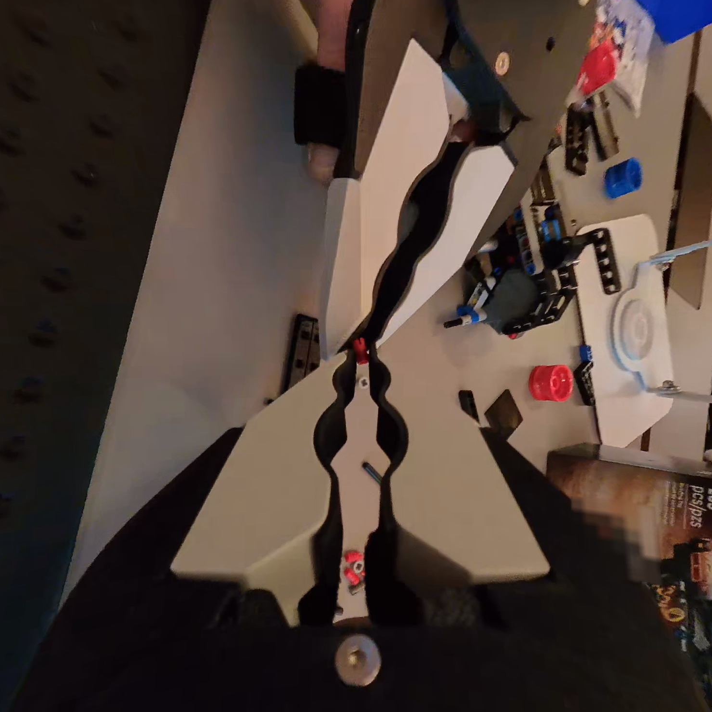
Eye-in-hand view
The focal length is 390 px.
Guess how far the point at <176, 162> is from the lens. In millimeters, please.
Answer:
About 198 mm
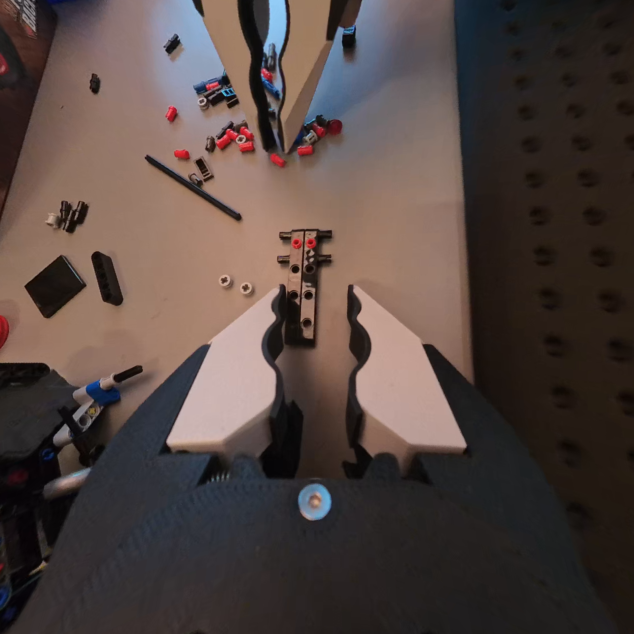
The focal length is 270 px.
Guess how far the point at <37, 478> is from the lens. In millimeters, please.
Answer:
About 120 mm
